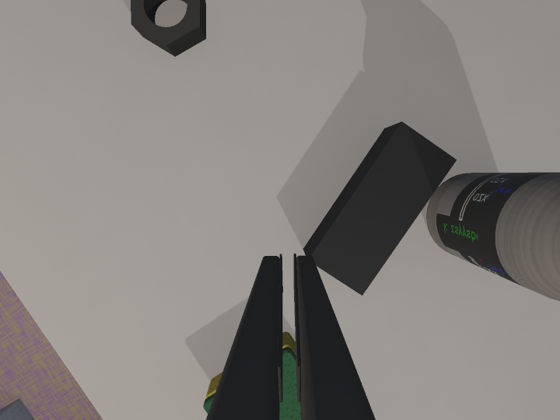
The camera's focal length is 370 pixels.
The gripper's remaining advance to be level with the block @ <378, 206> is 103 millimeters.
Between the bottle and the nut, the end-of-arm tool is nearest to the bottle.
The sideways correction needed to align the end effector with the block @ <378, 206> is 53 millimeters right.
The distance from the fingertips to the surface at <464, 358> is 217 millimeters.
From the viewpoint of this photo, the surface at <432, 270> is 246 millimeters away.
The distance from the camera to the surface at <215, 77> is 231 millimeters.
